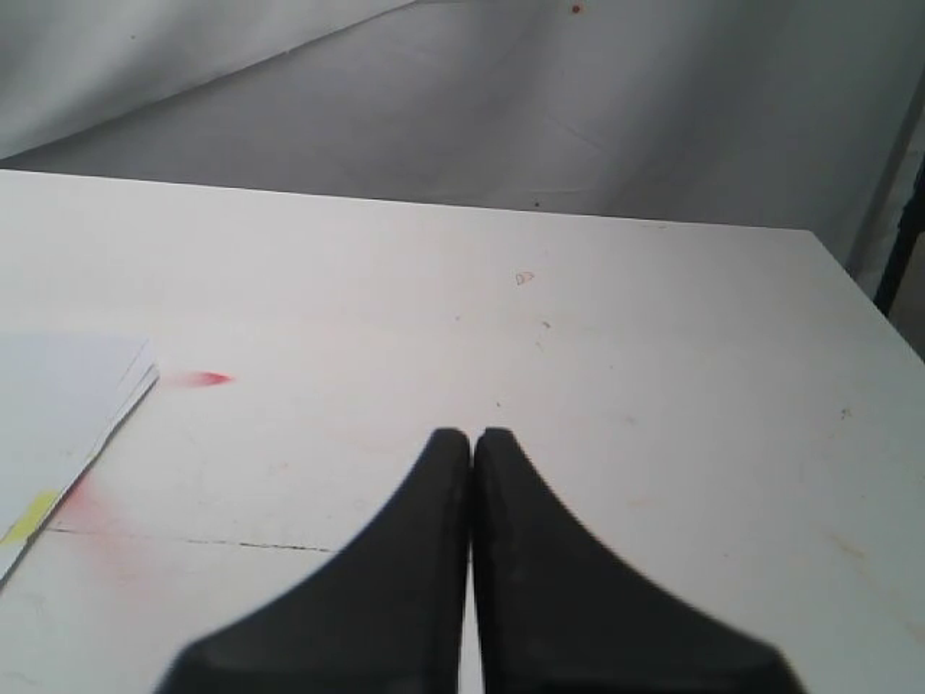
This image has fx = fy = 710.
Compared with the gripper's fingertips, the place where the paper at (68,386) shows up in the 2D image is higher.
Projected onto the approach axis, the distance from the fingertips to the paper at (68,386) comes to 10.8 inches.
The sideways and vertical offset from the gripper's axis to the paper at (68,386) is 8.8 inches left and 4.2 inches down.
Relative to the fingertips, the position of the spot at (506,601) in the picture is lower.
